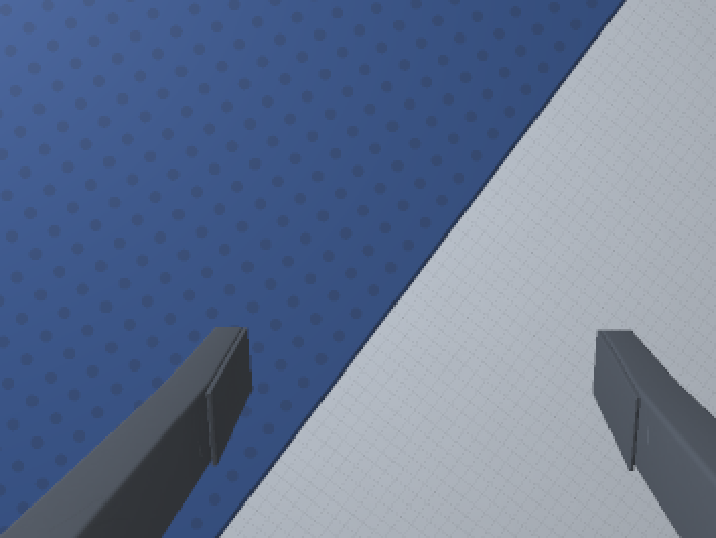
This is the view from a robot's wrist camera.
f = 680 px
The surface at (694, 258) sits 49 inches from the camera.
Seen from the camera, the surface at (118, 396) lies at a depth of 12 inches.
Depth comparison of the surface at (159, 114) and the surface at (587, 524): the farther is the surface at (587, 524).
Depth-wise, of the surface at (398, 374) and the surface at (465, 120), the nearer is the surface at (465, 120).
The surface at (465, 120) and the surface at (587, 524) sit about 46 inches from each other.
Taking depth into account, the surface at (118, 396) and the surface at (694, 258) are 46 inches apart.
